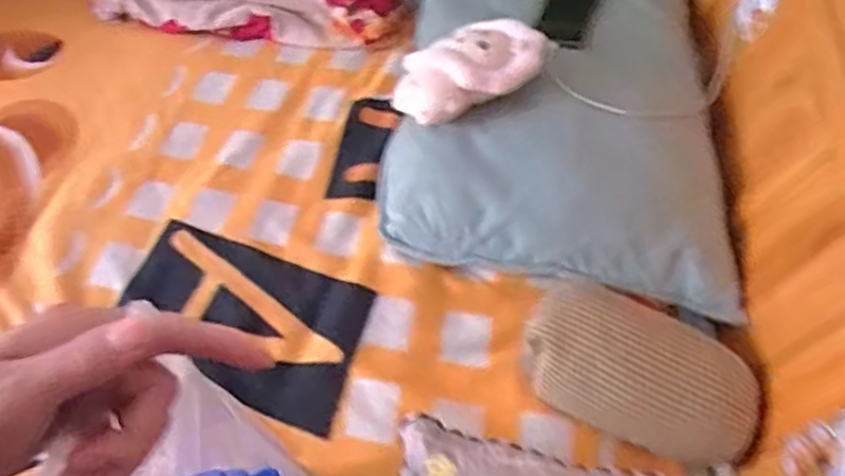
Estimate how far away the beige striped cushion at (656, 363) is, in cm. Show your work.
Edges: (526, 323), (758, 430)
Real size ≈ 26.9 cm
Size in the image = sqrt((758 - 526)^2 + (430 - 323)^2) = 255 px
Focal length ≈ 660 px
Depth = focal length * real size / size in the image = 660 * 26.9 / 255 = 69.6 cm
